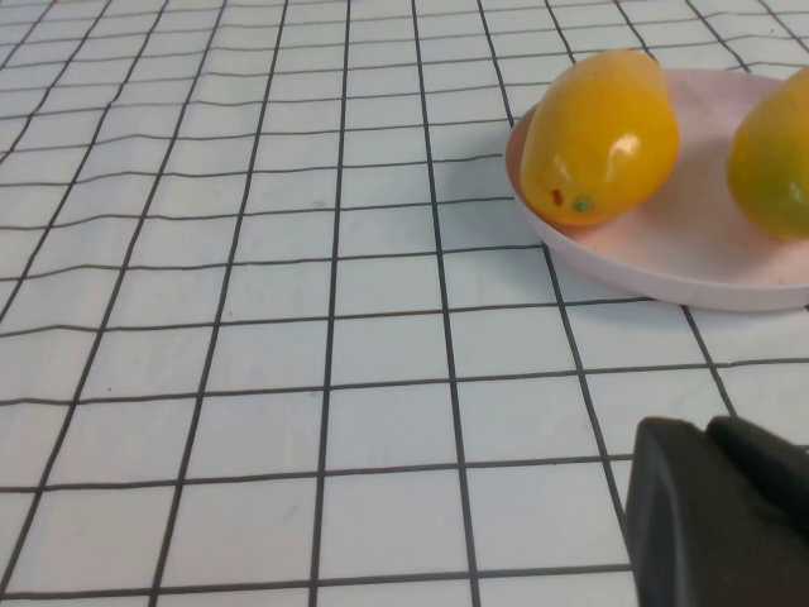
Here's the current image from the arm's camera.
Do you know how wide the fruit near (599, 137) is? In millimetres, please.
around 62 millimetres
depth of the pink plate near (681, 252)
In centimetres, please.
around 33.5 centimetres
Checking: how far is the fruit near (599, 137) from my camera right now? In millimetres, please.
around 306 millimetres
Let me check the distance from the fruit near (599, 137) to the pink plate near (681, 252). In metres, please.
around 0.068 metres
